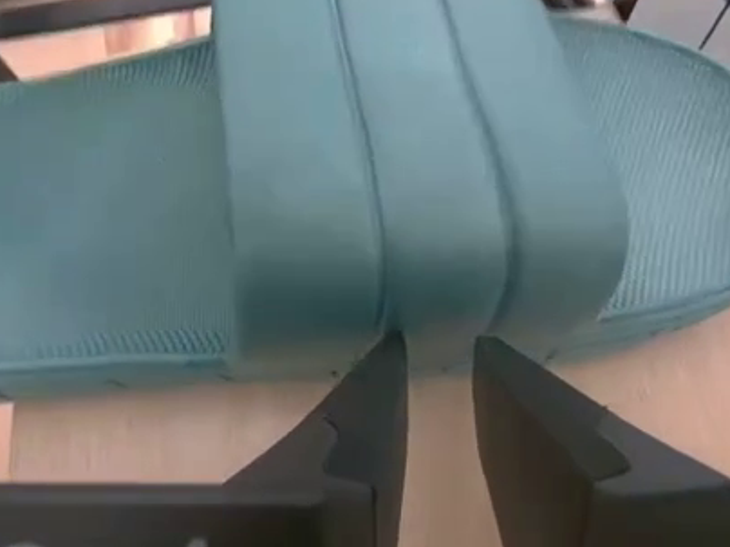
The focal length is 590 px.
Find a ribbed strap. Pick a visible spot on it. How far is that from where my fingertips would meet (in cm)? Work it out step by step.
Where the fingertips would meet: pixel (447, 355), depth ≈ 10.9 cm
Ribbed strap: pixel (429, 222), depth ≈ 10.2 cm
Forward = object depth − fingertip depth = 10.2 − 10.9 = -0.7 cm
Right of the fingertips ≈ -0.4 cm
Down from the fingertips ≈ -2.4 cm
Distance = √(forward² + right² + down²) = √((-0.7)² + (-0.4)² + (-2.4)²) = 2.5 cm
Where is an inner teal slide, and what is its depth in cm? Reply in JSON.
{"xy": [434, 161], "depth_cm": 10.7}
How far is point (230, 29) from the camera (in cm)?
11.1
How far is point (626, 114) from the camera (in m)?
0.147
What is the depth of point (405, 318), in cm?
10.6
